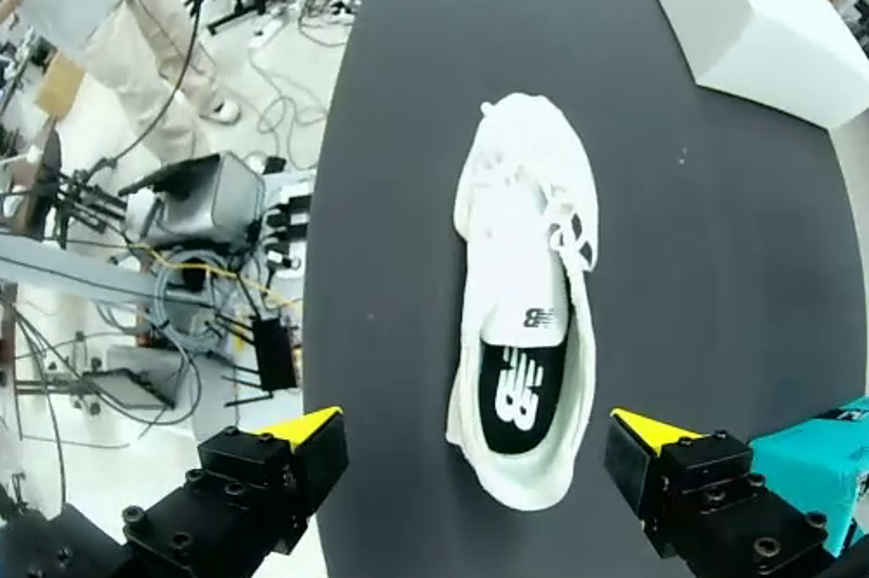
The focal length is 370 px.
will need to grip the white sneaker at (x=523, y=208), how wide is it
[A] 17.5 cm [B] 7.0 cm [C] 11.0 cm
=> B
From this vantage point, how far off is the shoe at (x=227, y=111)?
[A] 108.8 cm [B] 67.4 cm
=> A
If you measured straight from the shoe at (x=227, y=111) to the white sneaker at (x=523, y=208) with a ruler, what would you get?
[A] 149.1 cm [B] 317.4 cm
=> A
